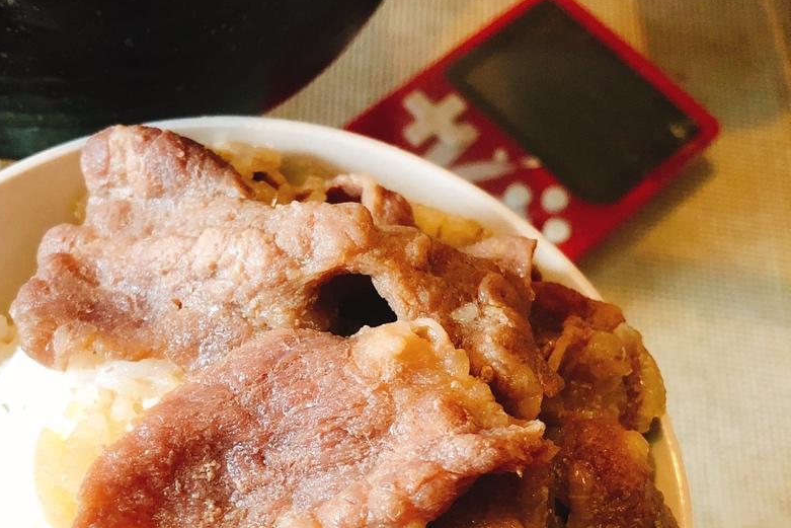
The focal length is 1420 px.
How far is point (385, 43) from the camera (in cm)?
34.9
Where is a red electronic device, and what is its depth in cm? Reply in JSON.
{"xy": [548, 120], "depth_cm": 32.8}
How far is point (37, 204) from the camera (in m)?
0.28
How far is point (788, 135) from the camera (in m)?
0.34
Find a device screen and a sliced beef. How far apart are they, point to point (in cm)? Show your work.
Device screen: pixel (572, 102), depth: about 32.9 cm
Sliced beef: pixel (260, 267), depth: about 23.7 cm
Difference across the image: about 8.4 cm
Depth difference = 32.9 - 23.7 = 9.2 cm
Distance = sqrt(difference across the image^2 + depth difference^2) = sqrt(8.4^2 + 9.2^2) = 12.5 cm
